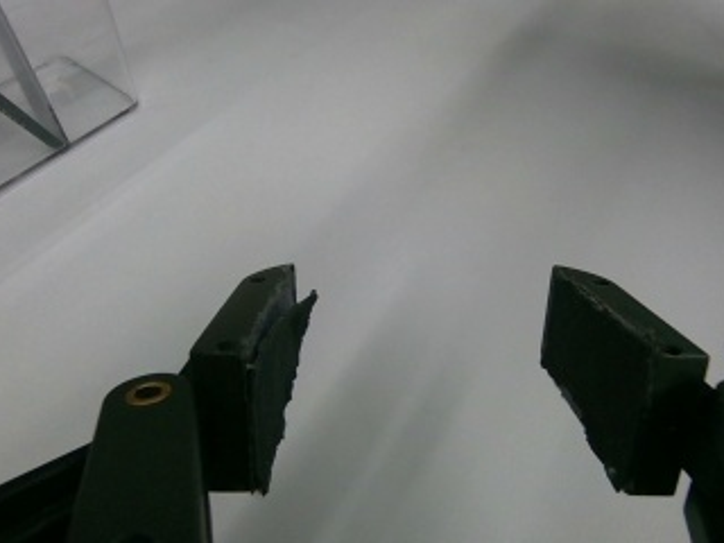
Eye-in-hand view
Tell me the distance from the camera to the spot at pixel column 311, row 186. That's 23.4 centimeters.
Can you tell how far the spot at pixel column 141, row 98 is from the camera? Roughly 25.3 centimeters.
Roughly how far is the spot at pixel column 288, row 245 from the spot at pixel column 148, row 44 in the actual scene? About 15.8 centimeters.
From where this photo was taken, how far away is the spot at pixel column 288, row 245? Close to 21.5 centimeters.
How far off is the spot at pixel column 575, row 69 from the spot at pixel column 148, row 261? Looks like 28.5 centimeters.
